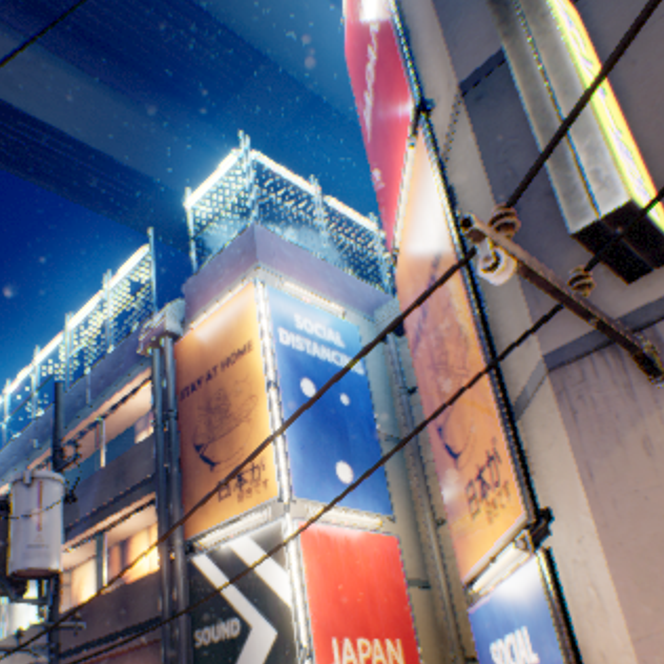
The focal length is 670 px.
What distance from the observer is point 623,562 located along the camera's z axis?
14.6 ft

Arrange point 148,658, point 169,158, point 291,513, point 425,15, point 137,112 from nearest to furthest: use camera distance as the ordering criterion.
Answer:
point 425,15, point 291,513, point 148,658, point 137,112, point 169,158

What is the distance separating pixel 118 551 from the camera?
15716 mm

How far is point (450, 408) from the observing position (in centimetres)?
736

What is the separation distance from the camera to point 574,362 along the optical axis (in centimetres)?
518

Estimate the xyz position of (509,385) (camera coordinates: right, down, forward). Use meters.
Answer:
(1.55, 0.53, 6.13)

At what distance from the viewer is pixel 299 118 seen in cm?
2854

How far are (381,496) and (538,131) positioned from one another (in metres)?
8.74

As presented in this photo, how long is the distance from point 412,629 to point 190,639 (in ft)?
13.2

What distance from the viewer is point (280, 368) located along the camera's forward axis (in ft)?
39.8

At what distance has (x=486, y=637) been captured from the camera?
6648mm

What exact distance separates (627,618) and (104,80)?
24.3 metres

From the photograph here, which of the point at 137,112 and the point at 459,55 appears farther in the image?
the point at 137,112

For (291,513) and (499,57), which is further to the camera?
(291,513)

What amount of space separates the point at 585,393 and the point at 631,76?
247 centimetres

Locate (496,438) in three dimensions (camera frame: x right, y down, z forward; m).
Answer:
(1.41, 0.96, 5.89)

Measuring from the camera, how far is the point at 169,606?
11548 millimetres

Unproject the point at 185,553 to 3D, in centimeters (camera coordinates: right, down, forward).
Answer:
(-280, 426, 1210)

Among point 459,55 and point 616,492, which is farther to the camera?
point 459,55

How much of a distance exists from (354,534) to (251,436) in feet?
8.19

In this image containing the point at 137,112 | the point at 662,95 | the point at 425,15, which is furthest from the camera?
the point at 137,112

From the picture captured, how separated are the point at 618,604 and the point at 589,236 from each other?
2.40m

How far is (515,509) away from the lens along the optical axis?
5.54 m
